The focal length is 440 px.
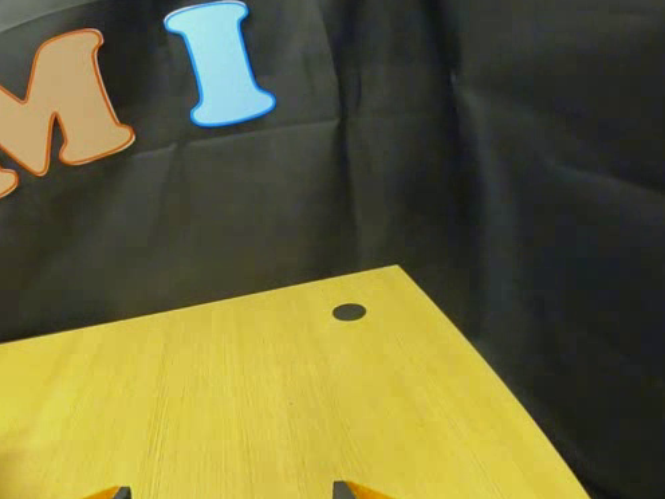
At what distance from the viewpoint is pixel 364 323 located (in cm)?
76.6

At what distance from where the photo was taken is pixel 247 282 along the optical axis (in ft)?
3.068

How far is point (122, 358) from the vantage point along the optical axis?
0.691 metres

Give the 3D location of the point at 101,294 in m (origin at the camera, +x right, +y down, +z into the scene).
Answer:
(-0.473, 0.091, 0.822)

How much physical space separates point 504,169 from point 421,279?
38.0 centimetres

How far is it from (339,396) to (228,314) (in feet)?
1.196

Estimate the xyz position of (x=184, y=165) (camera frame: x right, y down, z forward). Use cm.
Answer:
(-27.4, -19.4, 81.6)

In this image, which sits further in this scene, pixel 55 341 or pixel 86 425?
pixel 55 341

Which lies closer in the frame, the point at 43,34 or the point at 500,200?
the point at 43,34

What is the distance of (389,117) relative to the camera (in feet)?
3.118

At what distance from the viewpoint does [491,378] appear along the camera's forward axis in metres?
0.575

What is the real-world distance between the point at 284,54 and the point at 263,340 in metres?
0.637

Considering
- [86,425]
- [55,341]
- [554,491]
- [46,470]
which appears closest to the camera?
[554,491]

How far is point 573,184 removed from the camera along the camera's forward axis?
0.827 meters

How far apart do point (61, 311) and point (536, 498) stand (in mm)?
922

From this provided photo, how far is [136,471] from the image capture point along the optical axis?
1.412 feet

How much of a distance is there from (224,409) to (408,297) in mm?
443

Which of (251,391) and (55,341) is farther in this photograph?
(55,341)

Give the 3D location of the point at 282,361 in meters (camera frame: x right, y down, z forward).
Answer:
(-0.075, 0.195, 0.663)

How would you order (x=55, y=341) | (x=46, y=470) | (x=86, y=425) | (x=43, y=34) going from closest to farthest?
(x=46, y=470), (x=86, y=425), (x=43, y=34), (x=55, y=341)

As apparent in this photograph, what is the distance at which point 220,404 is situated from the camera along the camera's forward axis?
0.561 meters

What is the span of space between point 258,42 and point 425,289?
75.9 cm

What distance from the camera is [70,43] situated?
0.648 metres
